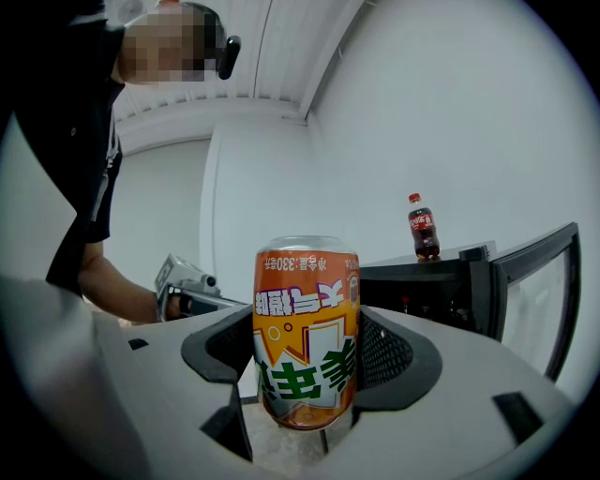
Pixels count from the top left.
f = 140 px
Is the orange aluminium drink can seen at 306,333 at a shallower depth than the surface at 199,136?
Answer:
yep
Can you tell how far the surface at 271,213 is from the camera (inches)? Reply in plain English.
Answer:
Relative to the camera, the surface at 271,213 sits at a depth of 41.4 in.
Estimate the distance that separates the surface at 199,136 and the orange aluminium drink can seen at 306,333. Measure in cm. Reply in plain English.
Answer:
Measured in 3D, the distance from the surface at 199,136 to the orange aluminium drink can seen at 306,333 is 185.9 cm.
